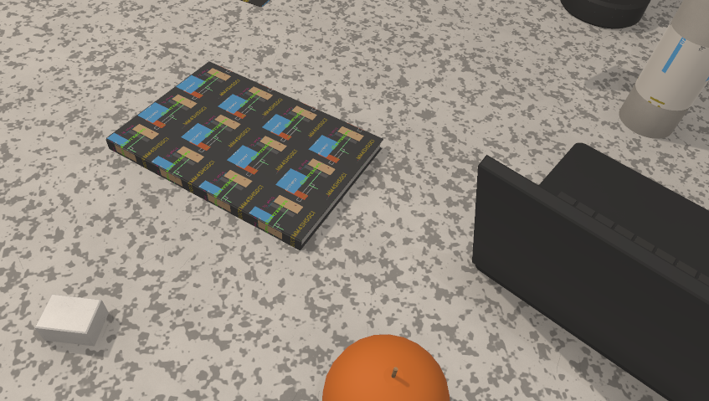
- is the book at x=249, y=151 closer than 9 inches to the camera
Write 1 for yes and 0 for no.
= 0
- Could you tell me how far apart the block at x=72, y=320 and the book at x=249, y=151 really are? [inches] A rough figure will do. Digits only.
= 8
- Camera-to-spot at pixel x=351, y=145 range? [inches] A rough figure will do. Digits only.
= 21
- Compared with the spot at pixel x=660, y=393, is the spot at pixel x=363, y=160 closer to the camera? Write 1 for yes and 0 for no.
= 0
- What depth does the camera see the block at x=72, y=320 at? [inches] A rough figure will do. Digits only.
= 15
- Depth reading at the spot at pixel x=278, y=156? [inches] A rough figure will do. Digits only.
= 20
